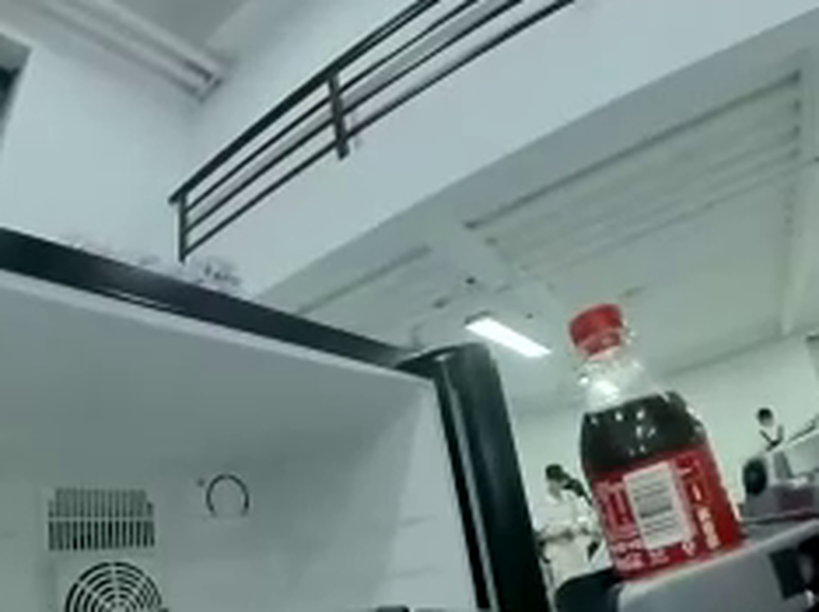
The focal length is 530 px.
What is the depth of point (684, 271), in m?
3.65
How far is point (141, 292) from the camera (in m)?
0.25
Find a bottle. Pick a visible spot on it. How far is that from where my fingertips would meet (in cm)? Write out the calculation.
Where the fingertips would meet: pixel (454, 603), depth ~ 11.0 cm
Bottle: pixel (645, 452), depth ~ 22.8 cm
Forward = object depth - fingertip depth = 22.8 - 11.0 = 11.8 cm
Right of the fingertips ~ 9.6 cm
Down from the fingertips ~ -1.1 cm
Straight-line distance = sqrt(forward**2 + right**2 + down**2) = sqrt(11.8**2 + 9.6**2 + (-1.1)**2) = 15.3 cm
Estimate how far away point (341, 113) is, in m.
2.74
